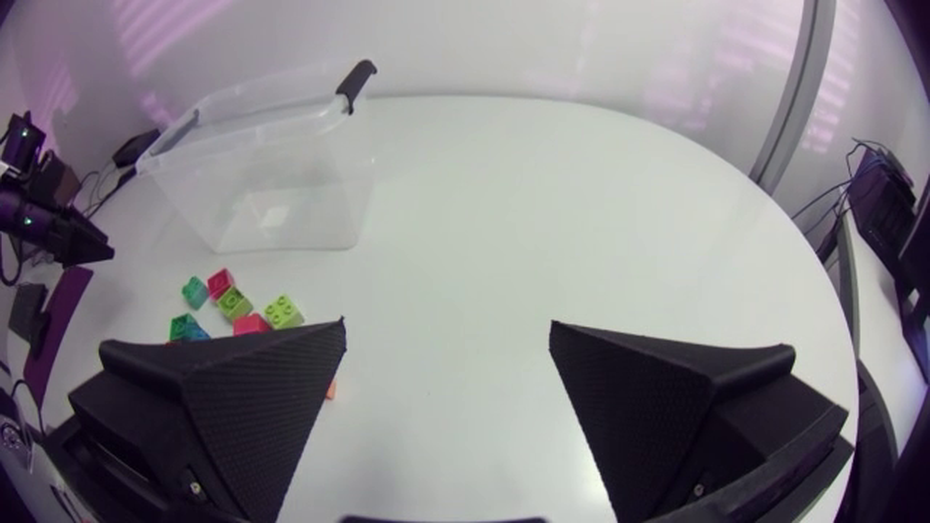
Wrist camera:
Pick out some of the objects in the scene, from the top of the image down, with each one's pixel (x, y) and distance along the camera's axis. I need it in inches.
clear plastic bin: [284, 160]; 10.6 in
red toy block: [221, 281]; 12.8 in
teal toy block: [195, 292]; 12.4 in
teal toy block: [233, 304]; 11.9 in
teal toy block: [281, 313]; 11.7 in
red toy block: [253, 323]; 10.8 in
teal toy block: [180, 327]; 11.1 in

